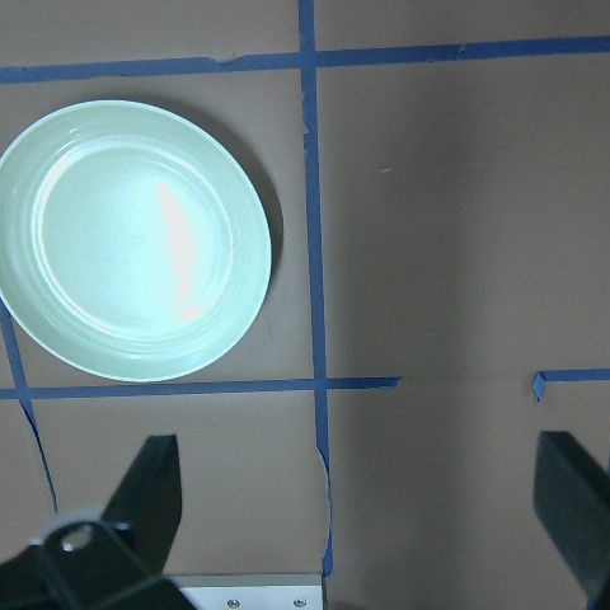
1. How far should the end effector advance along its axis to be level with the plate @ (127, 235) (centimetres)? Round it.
27
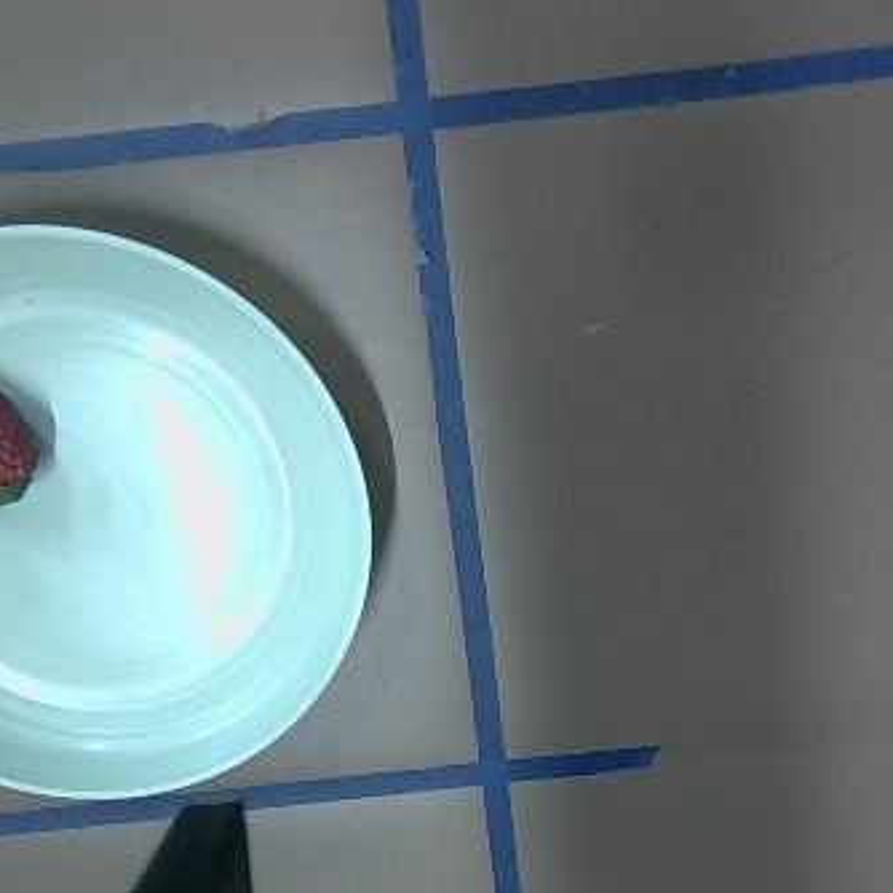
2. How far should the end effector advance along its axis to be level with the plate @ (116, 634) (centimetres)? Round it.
28
